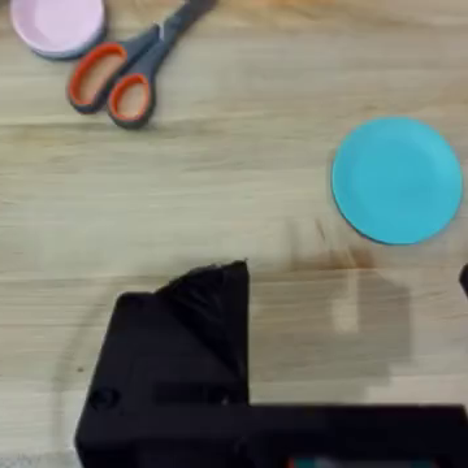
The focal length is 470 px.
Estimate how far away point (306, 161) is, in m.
0.422
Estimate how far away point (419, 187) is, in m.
0.416
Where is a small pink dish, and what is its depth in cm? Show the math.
Pixel: (59, 21)
Edge pixels: (14, 29), (104, 29)
Apparent size = 104 - 14 = 90 px
True size ≈ 7.8 cm
Depth = focal length × true size / apparent size = 470 × 7.8 / 90 = 40.7 cm
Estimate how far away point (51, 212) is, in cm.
40.7
